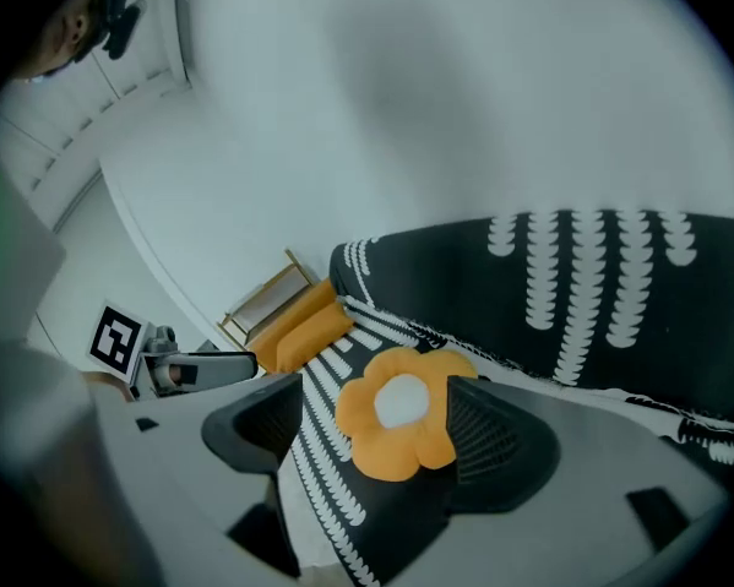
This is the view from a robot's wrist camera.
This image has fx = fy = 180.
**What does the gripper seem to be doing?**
Picking up or placing a cushion

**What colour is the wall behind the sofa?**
The wall is a pale white or light grey.

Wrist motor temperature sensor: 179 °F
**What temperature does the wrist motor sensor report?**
179 °F

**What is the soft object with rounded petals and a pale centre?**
It is a flower-shaped pillow.

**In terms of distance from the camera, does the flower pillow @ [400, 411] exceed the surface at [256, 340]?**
no

